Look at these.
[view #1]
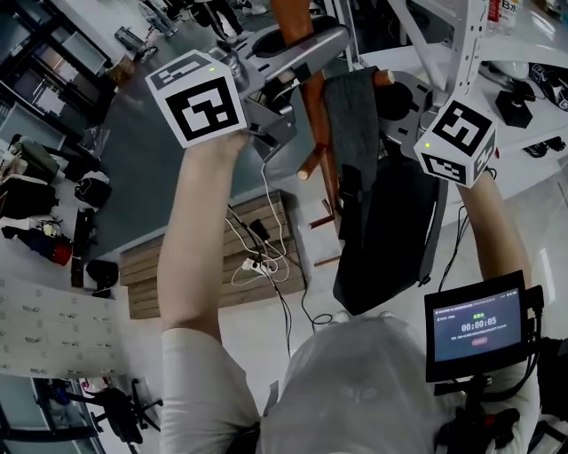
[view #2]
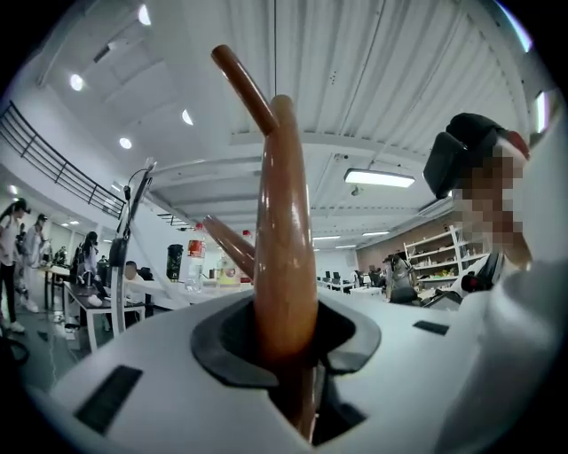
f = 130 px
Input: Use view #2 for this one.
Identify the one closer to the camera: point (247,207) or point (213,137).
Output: point (247,207)
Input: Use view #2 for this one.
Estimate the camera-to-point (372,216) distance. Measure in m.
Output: roughly 3.63 meters
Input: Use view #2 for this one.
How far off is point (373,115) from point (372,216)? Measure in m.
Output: roughly 3.26 meters
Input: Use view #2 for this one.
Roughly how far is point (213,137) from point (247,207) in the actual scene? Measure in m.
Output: roughly 1.19 meters
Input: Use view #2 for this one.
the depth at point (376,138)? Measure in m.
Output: roughly 1.30 meters
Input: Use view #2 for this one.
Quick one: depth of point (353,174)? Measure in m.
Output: roughly 1.49 meters
